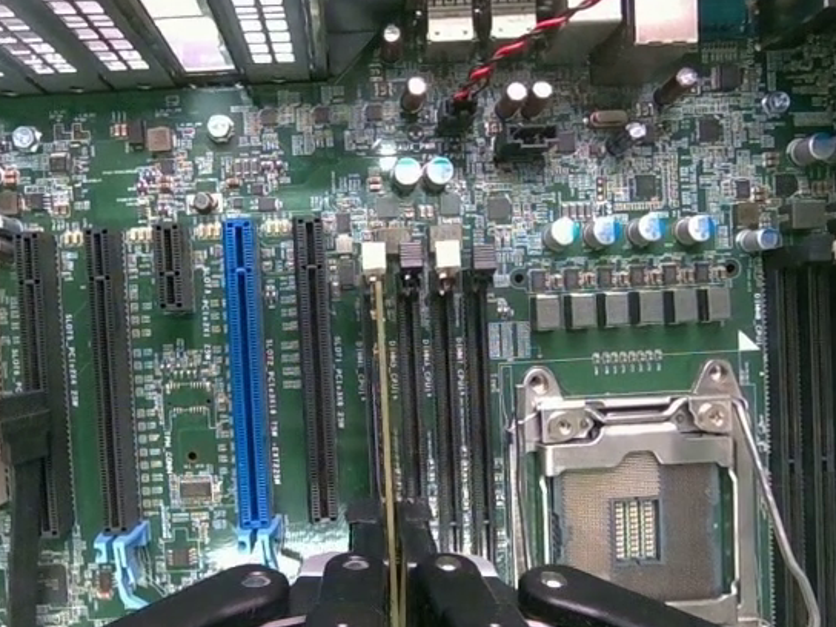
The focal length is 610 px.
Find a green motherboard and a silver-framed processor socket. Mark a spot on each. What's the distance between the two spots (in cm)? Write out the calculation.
Green motherboard: pixel (175, 154), depth ≈ 18.4 cm
Silver-framed processor socket: pixel (630, 514), depth ≈ 18.5 cm
Difference across the image ≈ 17.8 cm
Depth difference = 18.5 - 18.4 = 0.1 cm
Distance = sqrt(difference across the image^2 + depth difference^2) = sqrt(17.8^2 + 0.1^2) = 17.8 cm
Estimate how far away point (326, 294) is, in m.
0.182
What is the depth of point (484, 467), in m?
0.185
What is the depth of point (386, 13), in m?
0.175
